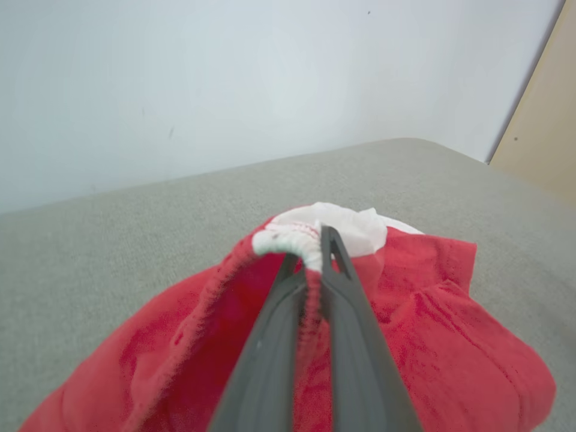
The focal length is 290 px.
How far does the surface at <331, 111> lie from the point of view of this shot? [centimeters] From where the picture was taken, the surface at <331, 111> is about 61.2 cm away.
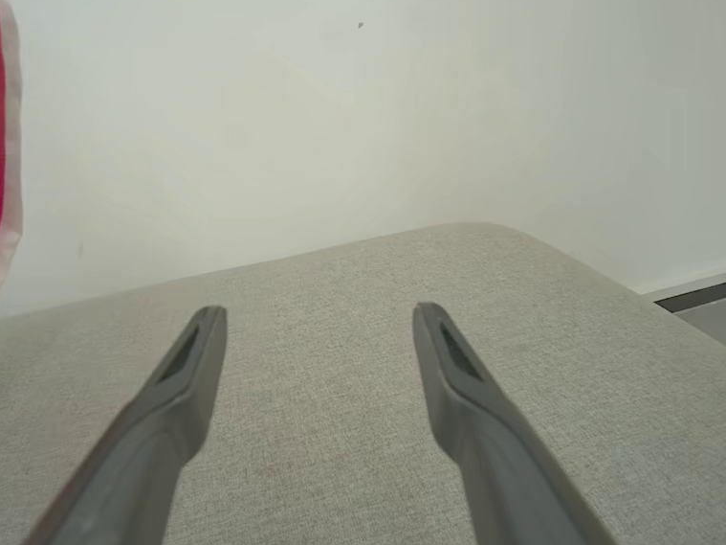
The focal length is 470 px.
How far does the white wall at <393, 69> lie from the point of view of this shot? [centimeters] From where the picture was taken, the white wall at <393, 69> is about 58.3 cm away.
